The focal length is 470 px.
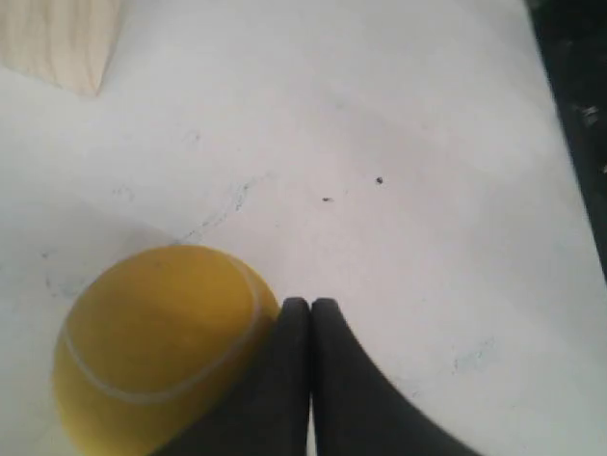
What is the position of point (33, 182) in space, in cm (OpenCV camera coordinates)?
(-9.1, -1.5, 16.1)

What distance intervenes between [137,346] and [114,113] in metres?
0.123

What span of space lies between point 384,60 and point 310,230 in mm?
164

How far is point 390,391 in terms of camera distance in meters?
0.079

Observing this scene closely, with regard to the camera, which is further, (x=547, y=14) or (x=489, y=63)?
(x=547, y=14)

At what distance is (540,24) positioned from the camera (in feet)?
1.614

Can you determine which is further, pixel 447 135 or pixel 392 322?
pixel 447 135

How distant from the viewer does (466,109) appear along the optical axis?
13.15 inches

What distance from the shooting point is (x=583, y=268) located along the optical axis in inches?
11.68

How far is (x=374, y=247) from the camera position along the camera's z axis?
22.4cm

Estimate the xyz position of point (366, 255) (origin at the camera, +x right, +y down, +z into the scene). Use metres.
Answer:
(0.029, 0.013, 0.219)

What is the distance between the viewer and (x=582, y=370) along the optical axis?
0.249 meters

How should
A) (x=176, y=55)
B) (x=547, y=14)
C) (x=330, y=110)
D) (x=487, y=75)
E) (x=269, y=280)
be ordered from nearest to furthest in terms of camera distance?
(x=269, y=280) → (x=176, y=55) → (x=330, y=110) → (x=487, y=75) → (x=547, y=14)

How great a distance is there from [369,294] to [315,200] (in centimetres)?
5.0

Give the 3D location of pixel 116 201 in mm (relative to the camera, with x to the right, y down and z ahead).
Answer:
(-68, -9, 172)

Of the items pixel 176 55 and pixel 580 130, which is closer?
pixel 176 55

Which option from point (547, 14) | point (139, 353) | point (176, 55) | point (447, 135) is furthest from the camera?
point (547, 14)

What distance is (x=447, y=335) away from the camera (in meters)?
0.218

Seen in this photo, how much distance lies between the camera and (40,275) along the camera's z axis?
0.485 feet

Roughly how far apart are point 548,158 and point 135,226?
306 mm

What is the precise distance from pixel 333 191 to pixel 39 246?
127 mm

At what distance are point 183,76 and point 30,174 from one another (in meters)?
0.086

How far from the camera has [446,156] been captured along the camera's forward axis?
0.958 ft
